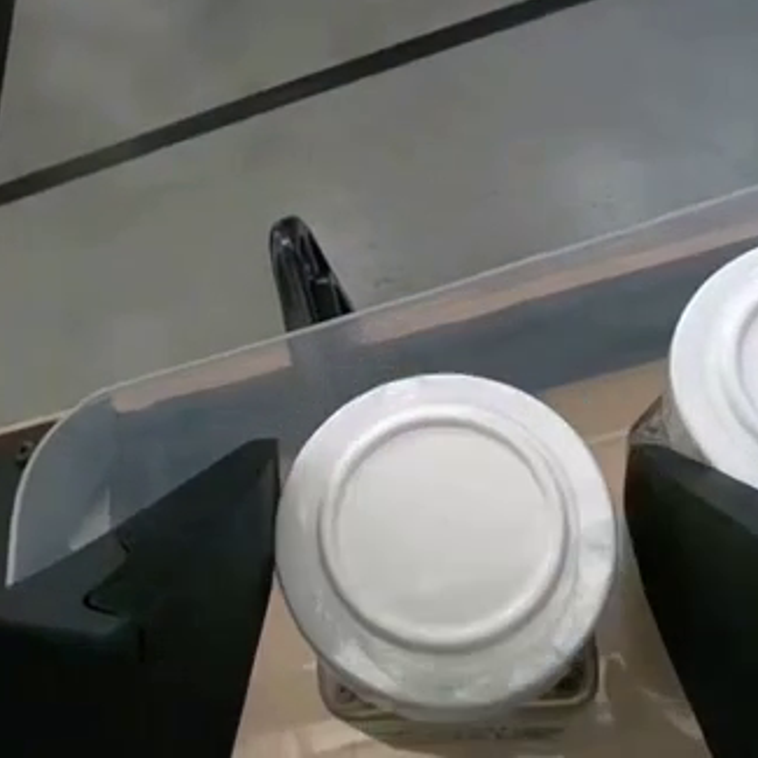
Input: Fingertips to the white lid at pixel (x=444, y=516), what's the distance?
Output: Looks like 1.9 centimeters.
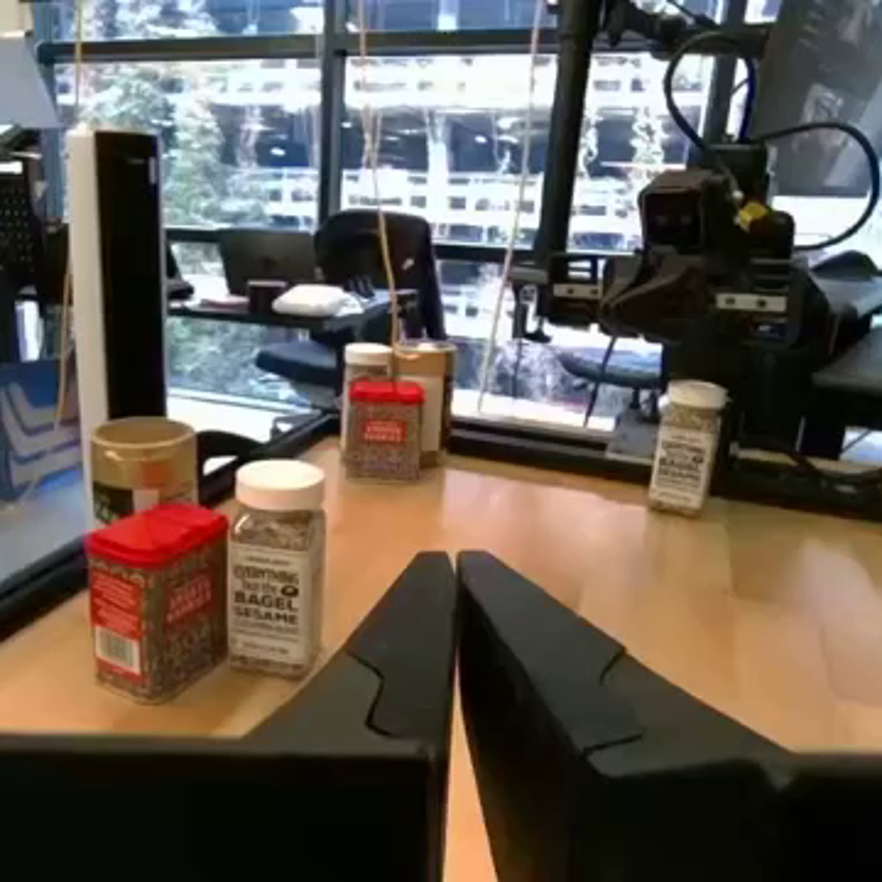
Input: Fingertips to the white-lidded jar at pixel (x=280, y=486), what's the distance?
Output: Looks like 28.6 centimeters.
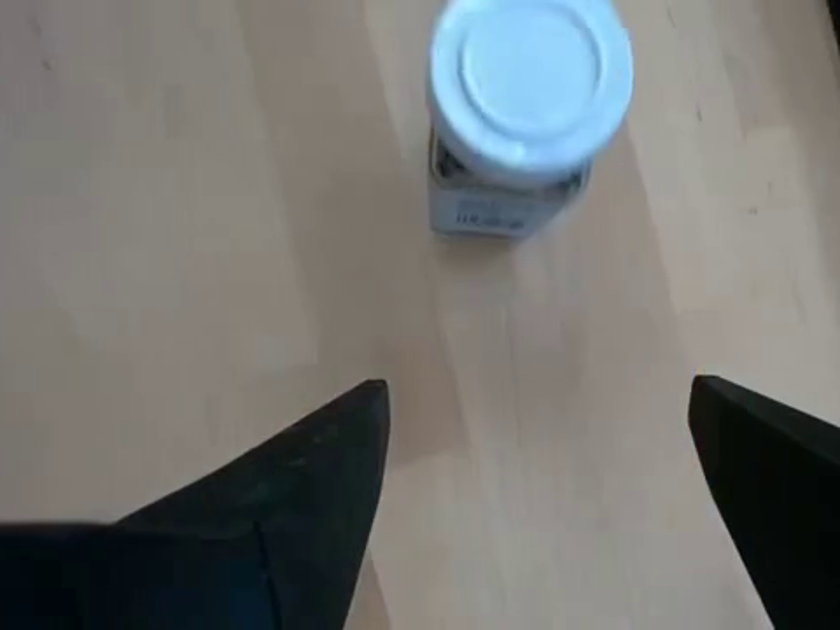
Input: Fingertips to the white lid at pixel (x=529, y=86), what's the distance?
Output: Looks like 6.6 centimeters.
